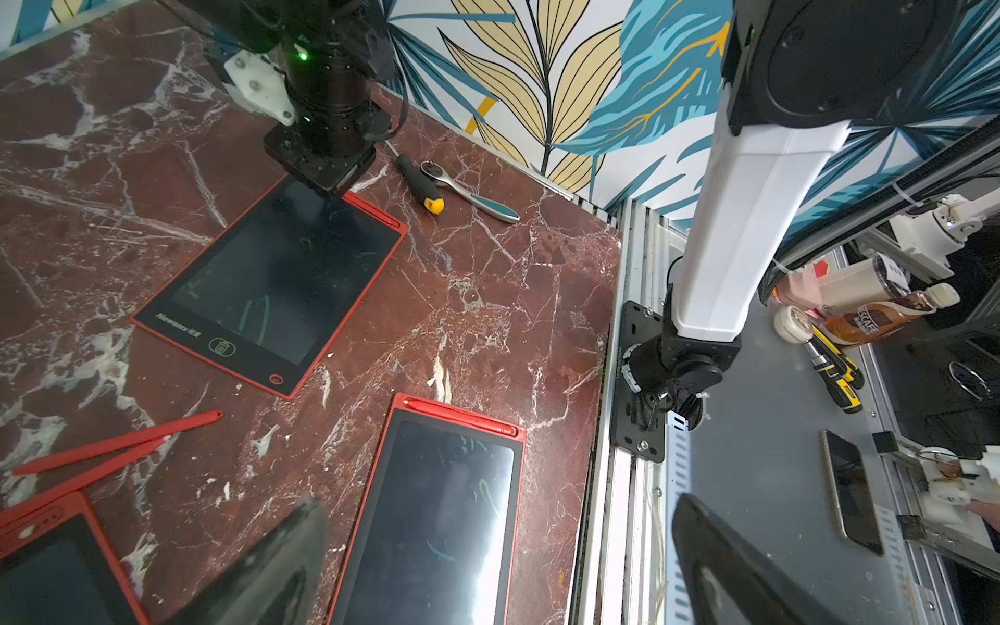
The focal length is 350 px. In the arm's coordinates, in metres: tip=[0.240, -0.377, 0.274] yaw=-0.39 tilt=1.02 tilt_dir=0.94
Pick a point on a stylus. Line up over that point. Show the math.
Stylus: pixel (116, 444)
Where the gripper would land: (393, 517)
Gap right in the image: about -0.206 m
Gap up in the image: about 0.044 m
Image right, in the arm's axes = (cos(yaw), sin(yaw)) = (cos(-0.39), sin(-0.39)) = (0.925, -0.380)
Image up, in the arm's axes = (-sin(yaw), cos(yaw)) = (0.380, 0.925)
Move = gap right * image right + gap up * image up = -0.206 * (0.925, -0.380) + 0.044 * (0.380, 0.925) = (-0.174, 0.119) m
Target = tip + move = (0.240, -0.377) + (-0.174, 0.119) = (0.066, -0.258) m
Distance to move = sqrt((-0.174)^2 + 0.119^2) = 0.211 m
Lined up already (within 0.02 m)? 0.211 >= 0.02, so no
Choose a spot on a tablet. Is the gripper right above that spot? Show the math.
Tablet: pixel (425, 571)
Where the gripper would land: (393, 517)
Gap right in the image: about 0.032 m
Gap up in the image: about -0.038 m
Image right, in the arm's axes = (cos(yaw), sin(yaw)) = (cos(-0.39), sin(-0.39)) = (0.925, -0.380)
Image up, in the arm's axes = (-sin(yaw), cos(yaw)) = (0.380, 0.925)
Move = gap right * image right + gap up * image up = 0.032 * (0.925, -0.380) + (-0.038) * (0.380, 0.925) = (0.015, -0.047) m
Target = tip + move = (0.240, -0.377) + (0.015, -0.047) = (0.255, -0.424) m
Distance to move = sqrt(0.015^2 + (-0.047)^2) = 0.049 m
Lined up (within 0.02 m)? 0.049 >= 0.02, so no
